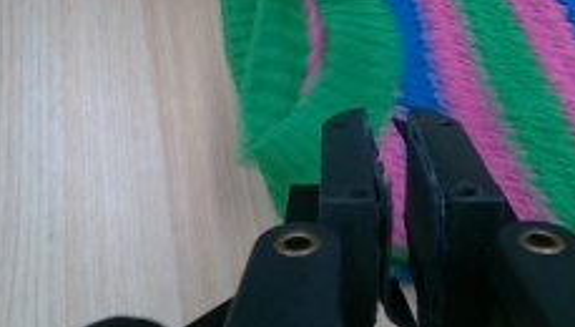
Input: depth from camera for the spot at (x=166, y=13)
a: 115 mm
b: 186 mm
c: 71 mm
d: 44 mm
Output: b
Input: How far off is the spot at (x=121, y=205) from whoever took this picture?
a: 158 mm
b: 34 mm
c: 73 mm
Output: a
Input: What depth does the camera see the spot at (x=460, y=169) at?
a: 78 mm
b: 119 mm
Output: a
Input: What's the depth of the spot at (x=526, y=46) in this frame?
a: 273 mm
b: 162 mm
Output: b
Input: Camera-to-spot at (x=254, y=202) range?
a: 240 mm
b: 157 mm
Output: b
Input: Between the spot at (x=526, y=46) and the spot at (x=460, y=169), how far is it?
a: 176 mm
b: 298 mm
c: 104 mm
d: 61 mm
Output: c
Input: Depth check: is the spot at (x=480, y=315) in front of the spot at (x=513, y=69) from the camera's point of view?
a: No
b: Yes
Output: b
